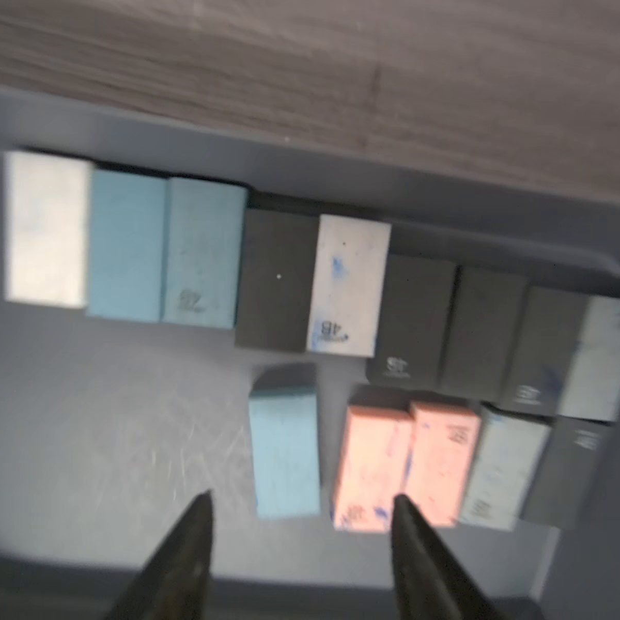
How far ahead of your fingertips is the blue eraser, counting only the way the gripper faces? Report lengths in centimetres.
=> 2.9
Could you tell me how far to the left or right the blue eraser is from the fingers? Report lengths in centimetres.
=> left: 1.0
